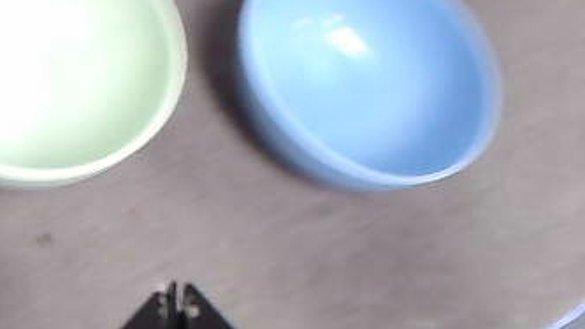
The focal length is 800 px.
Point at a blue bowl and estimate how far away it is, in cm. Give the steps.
Position in the image: (368, 64)
Edges: (236, 66), (496, 66)
Size in pixels = 496 - 236 = 260 px
Physical size ≈ 14.1 cm
Depth = focal length · physical size / size in pixels = 800 · 14.1 / 260 = 43.4 cm
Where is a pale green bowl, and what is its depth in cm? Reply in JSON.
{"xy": [23, 43], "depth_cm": 39.6}
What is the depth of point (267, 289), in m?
0.386
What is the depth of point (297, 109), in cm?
42.9
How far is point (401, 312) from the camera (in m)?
0.401
